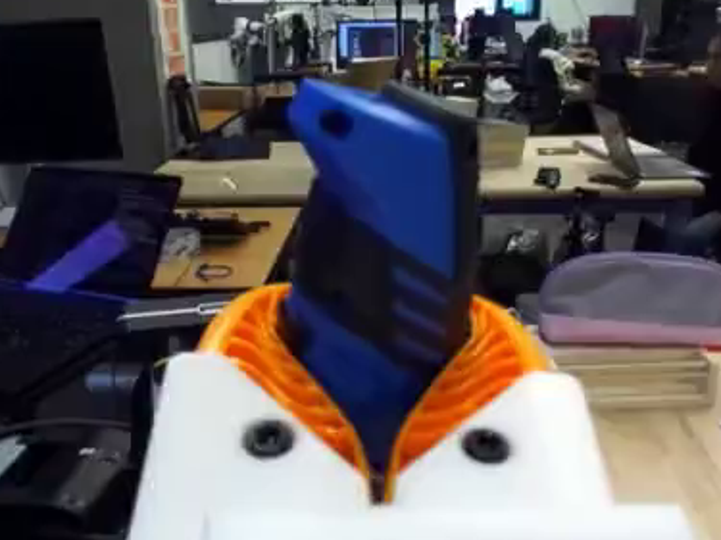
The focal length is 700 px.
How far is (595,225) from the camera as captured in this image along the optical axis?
302.0 centimetres

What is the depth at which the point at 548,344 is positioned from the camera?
821 millimetres

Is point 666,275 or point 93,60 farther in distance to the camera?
point 93,60

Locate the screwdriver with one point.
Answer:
(383, 256)

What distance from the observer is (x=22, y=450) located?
366 millimetres

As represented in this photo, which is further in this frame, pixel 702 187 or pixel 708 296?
pixel 702 187

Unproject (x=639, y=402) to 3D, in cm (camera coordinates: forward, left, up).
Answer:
(81.3, -32.1, -15.3)

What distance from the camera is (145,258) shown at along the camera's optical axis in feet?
3.199

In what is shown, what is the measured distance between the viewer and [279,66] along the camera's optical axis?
3984mm

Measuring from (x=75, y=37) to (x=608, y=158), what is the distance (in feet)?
6.066

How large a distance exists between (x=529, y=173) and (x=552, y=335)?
5.522 ft

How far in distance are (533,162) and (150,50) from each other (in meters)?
1.454

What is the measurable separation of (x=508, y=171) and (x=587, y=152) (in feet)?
1.489

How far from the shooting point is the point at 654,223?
8.751 ft

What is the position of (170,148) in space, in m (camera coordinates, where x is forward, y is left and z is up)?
(2.680, 0.728, 0.465)

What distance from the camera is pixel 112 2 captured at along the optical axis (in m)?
2.511

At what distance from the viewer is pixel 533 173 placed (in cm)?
239.6

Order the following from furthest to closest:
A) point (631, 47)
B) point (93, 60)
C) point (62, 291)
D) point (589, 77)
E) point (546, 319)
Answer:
point (631, 47) > point (589, 77) > point (93, 60) > point (62, 291) > point (546, 319)
